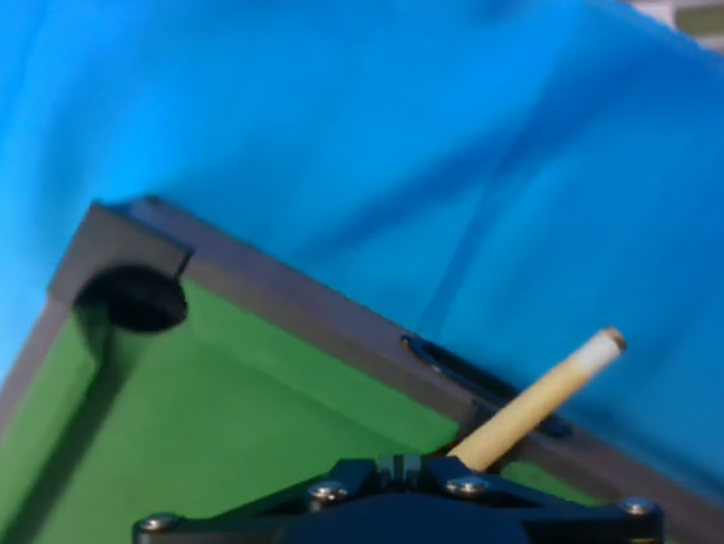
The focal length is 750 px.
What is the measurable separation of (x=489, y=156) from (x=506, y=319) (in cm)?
7.8

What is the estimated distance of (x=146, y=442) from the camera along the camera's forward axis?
1.021 ft

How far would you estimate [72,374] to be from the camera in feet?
0.944

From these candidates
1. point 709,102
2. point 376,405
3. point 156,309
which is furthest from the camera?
point 709,102

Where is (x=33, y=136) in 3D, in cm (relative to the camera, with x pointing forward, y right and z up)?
(34.3, -14.5, 6.0)

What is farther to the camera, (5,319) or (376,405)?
(5,319)

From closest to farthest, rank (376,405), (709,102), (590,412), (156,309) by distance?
(376,405)
(156,309)
(709,102)
(590,412)

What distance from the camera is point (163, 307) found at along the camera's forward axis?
31.1 cm

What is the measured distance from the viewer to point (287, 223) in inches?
13.71

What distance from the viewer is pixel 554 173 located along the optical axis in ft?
1.127

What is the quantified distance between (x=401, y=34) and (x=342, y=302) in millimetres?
123

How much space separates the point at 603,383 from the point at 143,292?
0.218 m

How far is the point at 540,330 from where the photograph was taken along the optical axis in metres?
0.357

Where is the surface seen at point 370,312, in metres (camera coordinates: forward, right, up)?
(0.350, 0.004, -0.019)

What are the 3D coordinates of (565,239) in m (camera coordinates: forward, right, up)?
(0.349, 0.097, 0.015)

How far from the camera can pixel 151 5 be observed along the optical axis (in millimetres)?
333

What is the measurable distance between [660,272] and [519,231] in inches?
2.82

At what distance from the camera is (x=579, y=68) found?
33.5 centimetres

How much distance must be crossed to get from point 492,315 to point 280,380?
0.116 m

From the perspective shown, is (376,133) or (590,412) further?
(590,412)

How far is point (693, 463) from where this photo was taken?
369mm

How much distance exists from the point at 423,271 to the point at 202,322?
112mm

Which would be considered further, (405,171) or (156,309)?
(405,171)
